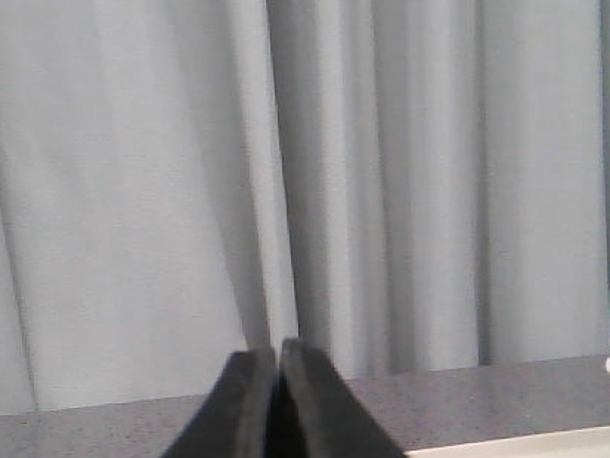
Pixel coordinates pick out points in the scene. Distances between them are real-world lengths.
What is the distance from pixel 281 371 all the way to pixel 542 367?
0.607 meters

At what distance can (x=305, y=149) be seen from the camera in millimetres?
672

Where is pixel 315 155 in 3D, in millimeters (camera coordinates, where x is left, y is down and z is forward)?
(-9, -68, 668)

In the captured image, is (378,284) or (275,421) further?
(378,284)

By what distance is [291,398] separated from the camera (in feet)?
0.342

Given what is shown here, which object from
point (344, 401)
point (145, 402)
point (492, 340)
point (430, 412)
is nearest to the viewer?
point (344, 401)

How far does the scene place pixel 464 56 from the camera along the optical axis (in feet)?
2.190

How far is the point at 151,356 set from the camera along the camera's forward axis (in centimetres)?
62.6

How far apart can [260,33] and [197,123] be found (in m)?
0.094

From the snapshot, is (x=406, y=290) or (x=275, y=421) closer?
(x=275, y=421)

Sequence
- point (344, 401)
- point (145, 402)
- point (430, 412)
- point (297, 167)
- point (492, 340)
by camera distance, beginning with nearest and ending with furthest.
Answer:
1. point (344, 401)
2. point (430, 412)
3. point (145, 402)
4. point (297, 167)
5. point (492, 340)

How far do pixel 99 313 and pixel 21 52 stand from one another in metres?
0.228

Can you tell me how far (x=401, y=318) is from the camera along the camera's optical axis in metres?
0.713

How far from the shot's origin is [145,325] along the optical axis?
2.045ft

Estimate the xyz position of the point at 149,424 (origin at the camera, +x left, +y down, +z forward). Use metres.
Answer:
(0.122, 0.153, 0.564)

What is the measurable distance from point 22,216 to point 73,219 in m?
0.041

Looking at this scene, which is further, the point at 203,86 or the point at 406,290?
the point at 406,290

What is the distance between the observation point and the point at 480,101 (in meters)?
0.698

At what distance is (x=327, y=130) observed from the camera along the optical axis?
25.95 inches

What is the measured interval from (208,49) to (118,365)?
286mm

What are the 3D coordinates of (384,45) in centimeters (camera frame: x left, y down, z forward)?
(-7.4, -17.1, 67.9)

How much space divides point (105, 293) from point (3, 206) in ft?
0.366

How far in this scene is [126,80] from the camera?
59.8 centimetres
